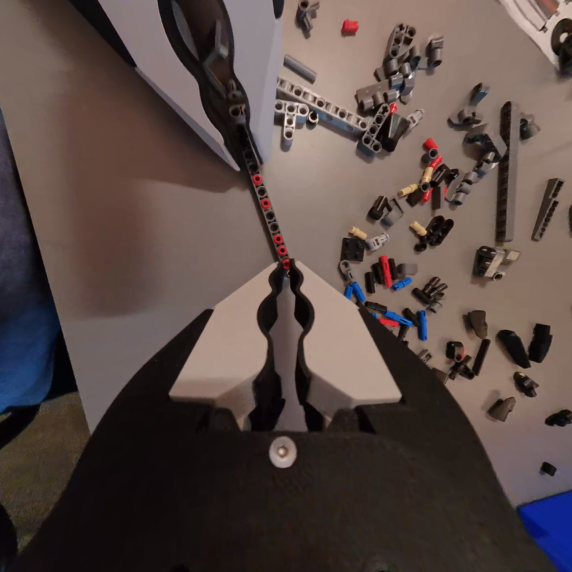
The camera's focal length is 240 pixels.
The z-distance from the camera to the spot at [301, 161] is 0.17 meters.
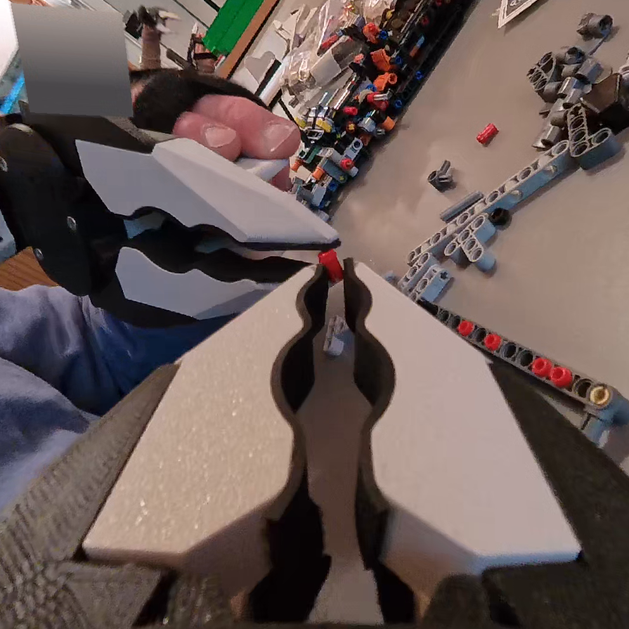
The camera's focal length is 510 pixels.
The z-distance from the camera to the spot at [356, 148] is 0.36 meters.
